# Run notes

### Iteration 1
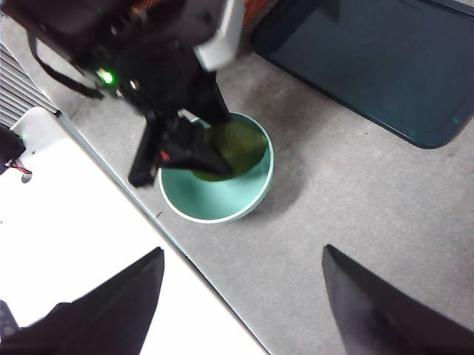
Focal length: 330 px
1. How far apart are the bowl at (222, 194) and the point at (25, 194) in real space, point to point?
Approx. 12 in
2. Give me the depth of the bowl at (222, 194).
Approx. 15 in

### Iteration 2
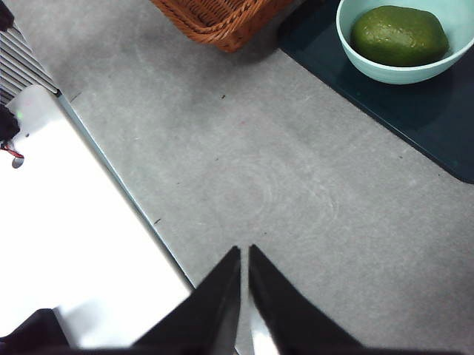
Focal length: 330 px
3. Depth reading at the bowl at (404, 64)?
Approx. 12 in
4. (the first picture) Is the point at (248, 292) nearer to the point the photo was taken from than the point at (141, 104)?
No
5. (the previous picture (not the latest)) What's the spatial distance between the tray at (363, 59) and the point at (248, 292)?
Approx. 11 in

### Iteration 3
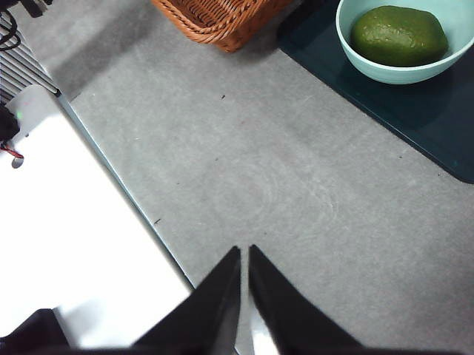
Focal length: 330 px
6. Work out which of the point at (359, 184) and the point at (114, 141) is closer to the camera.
The point at (359, 184)
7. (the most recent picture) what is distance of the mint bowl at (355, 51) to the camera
Approx. 13 in
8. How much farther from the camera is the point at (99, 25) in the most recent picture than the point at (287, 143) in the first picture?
4 in
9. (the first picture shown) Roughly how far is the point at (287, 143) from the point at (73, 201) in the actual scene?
Approx. 11 in
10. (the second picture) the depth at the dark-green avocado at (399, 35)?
Approx. 11 in
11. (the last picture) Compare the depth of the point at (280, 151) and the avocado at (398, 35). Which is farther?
The point at (280, 151)
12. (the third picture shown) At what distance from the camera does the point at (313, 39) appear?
Approx. 15 in
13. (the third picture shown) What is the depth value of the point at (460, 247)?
Approx. 11 in
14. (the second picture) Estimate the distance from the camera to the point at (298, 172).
Approx. 13 in
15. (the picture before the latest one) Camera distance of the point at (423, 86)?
Approx. 13 in
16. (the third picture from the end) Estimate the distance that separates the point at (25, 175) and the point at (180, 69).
Approx. 15 in
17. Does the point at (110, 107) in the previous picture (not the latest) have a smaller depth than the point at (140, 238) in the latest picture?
No
